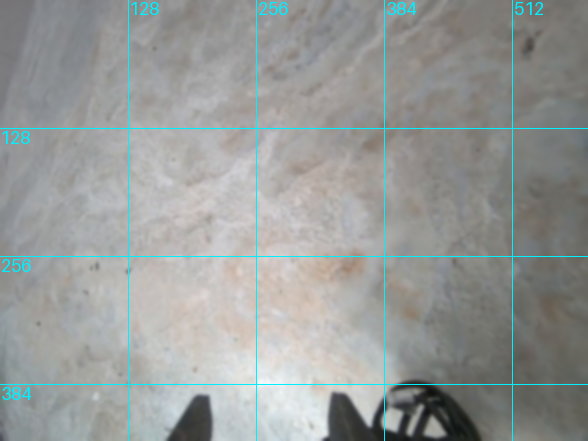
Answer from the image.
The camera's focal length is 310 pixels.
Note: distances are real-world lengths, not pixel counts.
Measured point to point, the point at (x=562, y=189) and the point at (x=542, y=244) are 2.1cm apart.
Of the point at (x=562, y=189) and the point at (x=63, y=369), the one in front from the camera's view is the point at (x=562, y=189).
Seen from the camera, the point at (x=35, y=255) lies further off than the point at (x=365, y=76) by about 14.7cm.
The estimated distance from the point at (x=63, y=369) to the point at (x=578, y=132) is 38.8cm.
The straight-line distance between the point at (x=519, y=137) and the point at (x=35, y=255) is 42.9cm.
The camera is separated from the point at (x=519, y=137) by 14.0cm.
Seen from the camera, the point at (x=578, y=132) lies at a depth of 13.2cm.
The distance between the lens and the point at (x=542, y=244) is 13.0cm.
